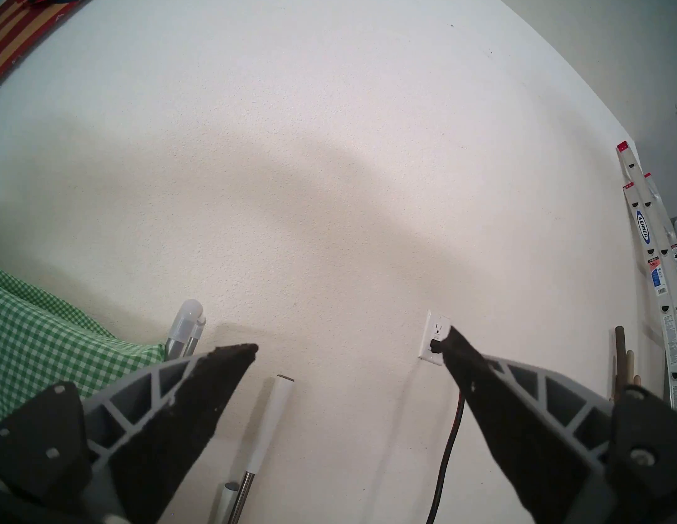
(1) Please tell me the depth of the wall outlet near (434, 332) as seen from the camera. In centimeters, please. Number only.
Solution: 67.2
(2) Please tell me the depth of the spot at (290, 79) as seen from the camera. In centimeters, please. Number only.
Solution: 70.5
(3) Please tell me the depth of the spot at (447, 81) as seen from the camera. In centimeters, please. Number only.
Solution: 94.8
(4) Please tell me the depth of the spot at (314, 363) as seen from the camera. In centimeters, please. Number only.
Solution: 55.7
